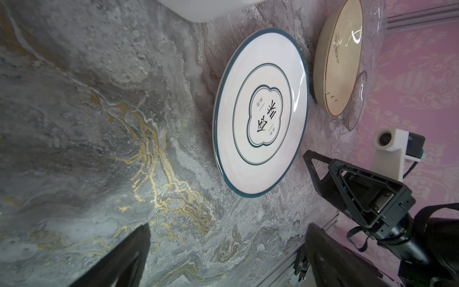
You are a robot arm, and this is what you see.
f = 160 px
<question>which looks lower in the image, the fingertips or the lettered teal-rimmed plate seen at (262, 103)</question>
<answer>The fingertips</answer>
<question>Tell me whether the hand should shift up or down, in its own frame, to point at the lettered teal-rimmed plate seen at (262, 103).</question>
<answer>up</answer>
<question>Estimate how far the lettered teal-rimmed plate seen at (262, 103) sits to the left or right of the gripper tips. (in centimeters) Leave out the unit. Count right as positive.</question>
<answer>4.2</answer>
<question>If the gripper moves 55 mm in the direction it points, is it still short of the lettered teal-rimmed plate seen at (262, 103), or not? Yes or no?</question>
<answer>Yes</answer>
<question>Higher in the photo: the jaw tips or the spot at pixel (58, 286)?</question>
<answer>The jaw tips</answer>
